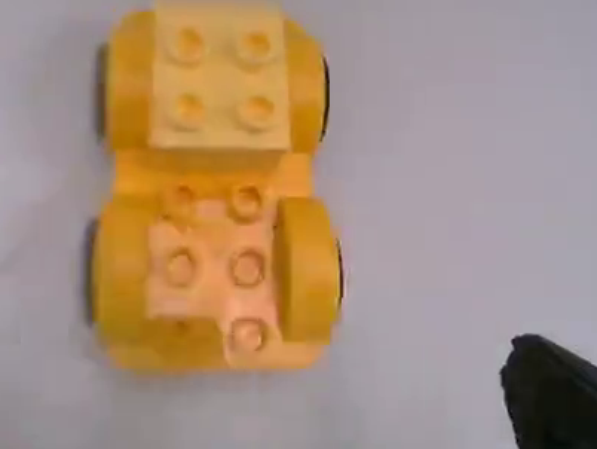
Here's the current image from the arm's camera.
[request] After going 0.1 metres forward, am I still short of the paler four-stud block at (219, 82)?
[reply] no
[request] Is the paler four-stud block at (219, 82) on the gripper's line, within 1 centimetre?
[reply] no
